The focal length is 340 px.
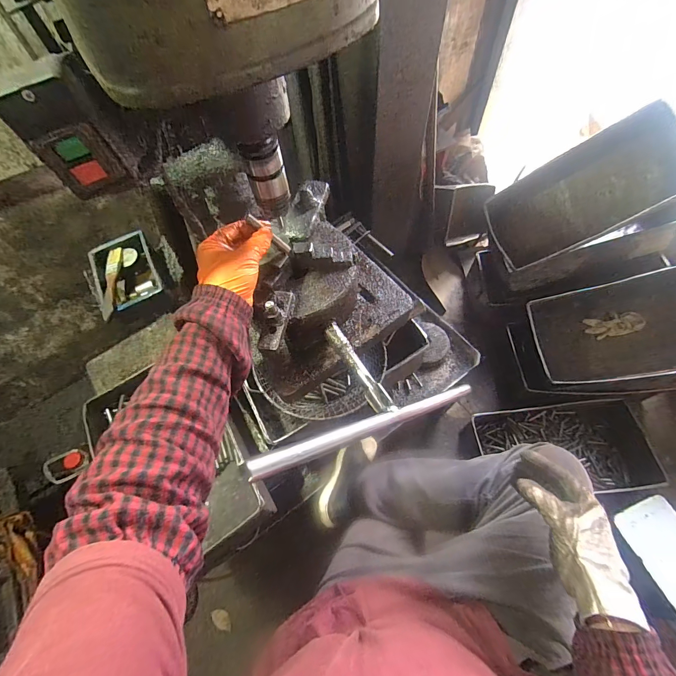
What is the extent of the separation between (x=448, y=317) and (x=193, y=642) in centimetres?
168.6

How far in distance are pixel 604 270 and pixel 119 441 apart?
1.915 m

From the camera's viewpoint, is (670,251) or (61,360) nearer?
(670,251)

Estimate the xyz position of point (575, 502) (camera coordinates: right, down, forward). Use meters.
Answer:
(0.295, 0.205, 0.417)

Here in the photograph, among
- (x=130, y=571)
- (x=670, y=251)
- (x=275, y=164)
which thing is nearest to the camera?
(x=130, y=571)

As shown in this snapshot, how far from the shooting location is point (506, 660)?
1.377 feet

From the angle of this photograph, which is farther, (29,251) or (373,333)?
(29,251)

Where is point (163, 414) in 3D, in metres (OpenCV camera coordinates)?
(-0.164, 0.072, 0.321)

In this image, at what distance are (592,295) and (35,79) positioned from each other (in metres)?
1.689

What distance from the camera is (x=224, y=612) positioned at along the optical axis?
1.179m

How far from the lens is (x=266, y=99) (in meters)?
0.297

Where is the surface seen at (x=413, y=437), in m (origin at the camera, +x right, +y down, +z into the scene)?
(0.316, 0.416, 1.409)

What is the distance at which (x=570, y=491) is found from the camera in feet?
1.410

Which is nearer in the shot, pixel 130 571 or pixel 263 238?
pixel 130 571

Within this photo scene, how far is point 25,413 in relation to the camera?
1649 mm

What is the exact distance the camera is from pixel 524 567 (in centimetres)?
48.5

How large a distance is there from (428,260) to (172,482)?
61.46 inches

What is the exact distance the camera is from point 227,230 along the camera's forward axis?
44.0 cm

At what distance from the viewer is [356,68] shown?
104.8 centimetres

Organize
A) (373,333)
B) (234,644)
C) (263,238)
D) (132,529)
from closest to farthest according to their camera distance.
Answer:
(132,529) < (263,238) < (373,333) < (234,644)

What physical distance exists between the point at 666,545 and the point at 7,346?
7.997 feet

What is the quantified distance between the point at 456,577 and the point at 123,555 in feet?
1.487

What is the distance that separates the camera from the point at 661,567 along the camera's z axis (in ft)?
3.382
